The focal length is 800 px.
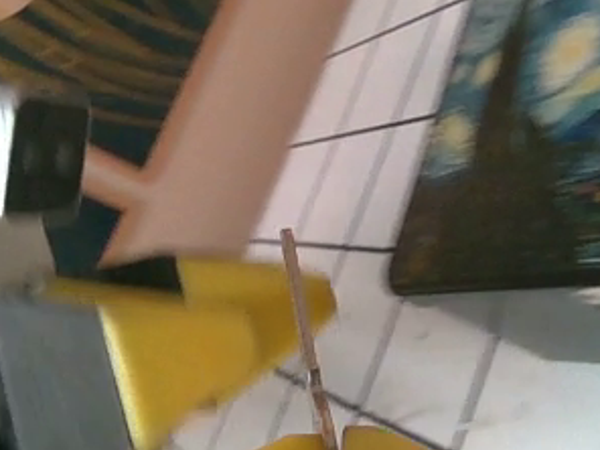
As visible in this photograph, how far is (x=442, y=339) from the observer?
433 millimetres

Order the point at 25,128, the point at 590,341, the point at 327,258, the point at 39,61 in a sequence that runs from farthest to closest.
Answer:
the point at 39,61 > the point at 327,258 > the point at 590,341 > the point at 25,128

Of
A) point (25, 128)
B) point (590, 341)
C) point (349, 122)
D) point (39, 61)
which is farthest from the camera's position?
point (39, 61)

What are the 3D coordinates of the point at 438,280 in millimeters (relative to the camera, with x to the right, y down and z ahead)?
(52, 21, 299)

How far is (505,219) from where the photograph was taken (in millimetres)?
278

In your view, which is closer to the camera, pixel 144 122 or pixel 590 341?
pixel 590 341

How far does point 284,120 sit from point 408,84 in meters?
0.261

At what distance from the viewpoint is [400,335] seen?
0.471 meters

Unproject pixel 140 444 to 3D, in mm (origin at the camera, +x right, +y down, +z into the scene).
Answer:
(-38, 52, 195)

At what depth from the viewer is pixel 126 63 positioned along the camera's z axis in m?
0.801

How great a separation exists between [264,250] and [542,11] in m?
0.454

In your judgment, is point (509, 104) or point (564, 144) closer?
point (564, 144)

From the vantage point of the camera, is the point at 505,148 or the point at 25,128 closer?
the point at 25,128

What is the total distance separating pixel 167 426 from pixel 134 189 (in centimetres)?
62.6

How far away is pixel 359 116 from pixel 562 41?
0.381 meters

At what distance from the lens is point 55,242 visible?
30.59 inches

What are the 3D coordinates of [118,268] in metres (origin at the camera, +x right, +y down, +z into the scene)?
(-0.068, 0.016, 0.303)

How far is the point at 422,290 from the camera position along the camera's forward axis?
0.308 metres

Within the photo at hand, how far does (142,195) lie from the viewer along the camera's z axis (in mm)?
806

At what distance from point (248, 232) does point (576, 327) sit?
0.582 meters

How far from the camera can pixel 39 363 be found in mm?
201

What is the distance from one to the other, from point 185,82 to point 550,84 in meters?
0.582

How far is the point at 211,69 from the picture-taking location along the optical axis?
0.829m
